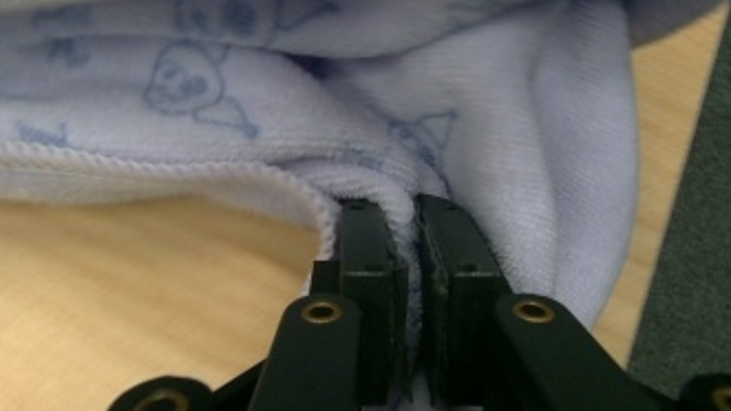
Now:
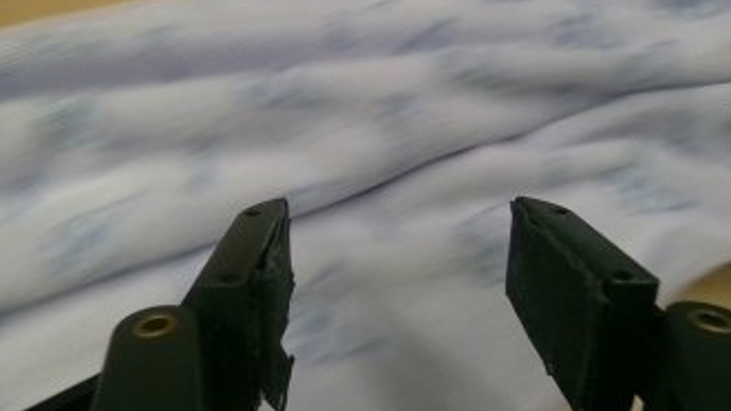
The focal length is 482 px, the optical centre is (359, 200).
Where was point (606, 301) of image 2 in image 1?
on the gripper
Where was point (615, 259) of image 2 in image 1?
on the gripper
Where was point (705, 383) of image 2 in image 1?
on the gripper
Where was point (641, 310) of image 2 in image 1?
on the gripper
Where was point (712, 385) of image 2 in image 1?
on the gripper
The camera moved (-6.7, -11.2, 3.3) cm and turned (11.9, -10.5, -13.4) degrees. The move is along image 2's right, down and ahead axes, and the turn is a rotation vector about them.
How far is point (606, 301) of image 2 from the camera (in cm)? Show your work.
Same point in image 1: it moves with the camera, so can't triangulate
Depth by eye ≈ 6.9 cm
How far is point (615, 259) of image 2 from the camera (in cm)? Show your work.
Same point in image 1: it moves with the camera, so can't triangulate
Depth by eye ≈ 7.4 cm
